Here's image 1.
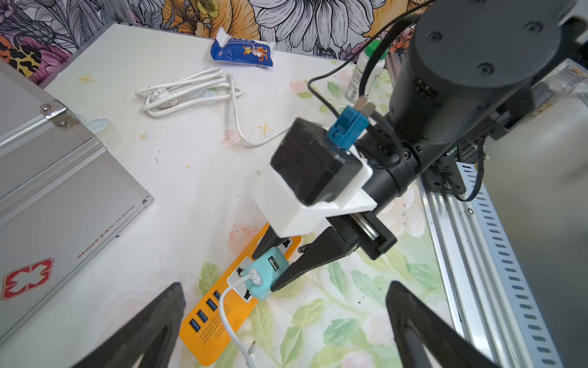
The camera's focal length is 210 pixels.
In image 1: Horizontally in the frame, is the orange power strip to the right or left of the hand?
Left.
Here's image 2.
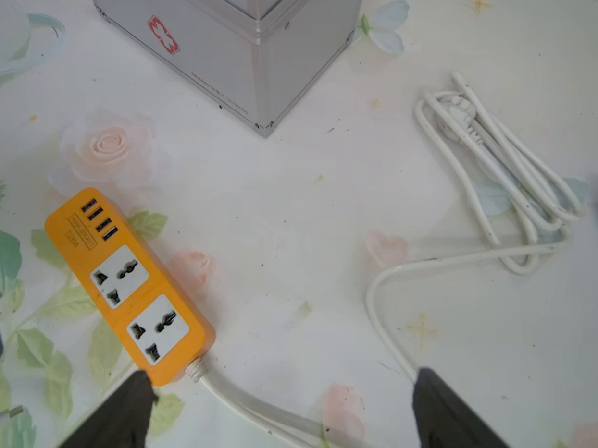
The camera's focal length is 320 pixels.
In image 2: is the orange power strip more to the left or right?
Left.
